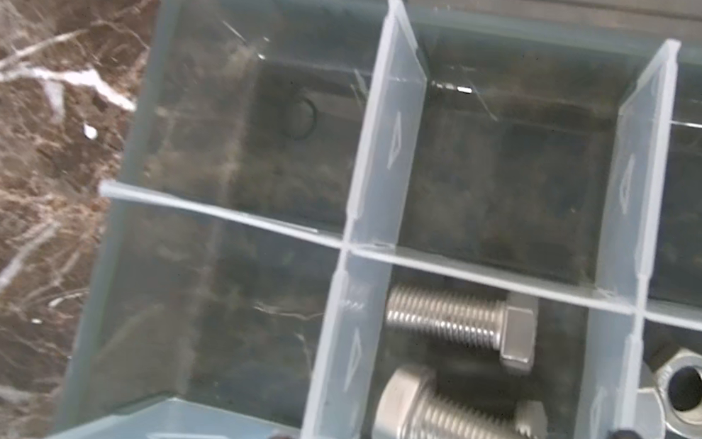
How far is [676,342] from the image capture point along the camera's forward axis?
14.4cm

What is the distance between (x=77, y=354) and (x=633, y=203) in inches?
6.28

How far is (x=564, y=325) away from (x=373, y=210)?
3.06 inches

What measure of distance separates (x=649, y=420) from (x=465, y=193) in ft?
0.29

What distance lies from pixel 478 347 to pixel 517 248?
0.04 metres

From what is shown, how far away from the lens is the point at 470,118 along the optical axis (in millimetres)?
171

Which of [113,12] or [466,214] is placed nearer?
[466,214]

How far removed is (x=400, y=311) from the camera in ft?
0.53

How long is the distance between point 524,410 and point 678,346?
53 millimetres

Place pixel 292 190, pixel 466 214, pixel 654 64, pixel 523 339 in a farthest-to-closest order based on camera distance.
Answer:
pixel 292 190
pixel 466 214
pixel 523 339
pixel 654 64

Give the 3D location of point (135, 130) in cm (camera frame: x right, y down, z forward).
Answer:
(-6.2, -2.5, 15.8)

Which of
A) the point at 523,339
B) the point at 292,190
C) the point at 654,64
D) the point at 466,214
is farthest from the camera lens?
the point at 292,190

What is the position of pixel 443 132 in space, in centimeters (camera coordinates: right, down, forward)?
(3.5, -3.0, 17.4)

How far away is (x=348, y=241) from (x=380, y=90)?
0.121 ft

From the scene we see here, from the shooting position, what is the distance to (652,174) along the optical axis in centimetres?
10.1

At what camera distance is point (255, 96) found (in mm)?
199

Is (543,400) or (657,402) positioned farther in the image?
(543,400)

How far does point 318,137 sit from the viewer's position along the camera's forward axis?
189mm

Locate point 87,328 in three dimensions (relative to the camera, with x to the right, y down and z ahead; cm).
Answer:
(-7.2, 2.8, 15.7)

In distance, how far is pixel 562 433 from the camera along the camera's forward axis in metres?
0.15

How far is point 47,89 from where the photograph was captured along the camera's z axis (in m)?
0.23

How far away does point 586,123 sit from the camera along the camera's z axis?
0.16 m

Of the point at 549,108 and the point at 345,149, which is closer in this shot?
the point at 549,108
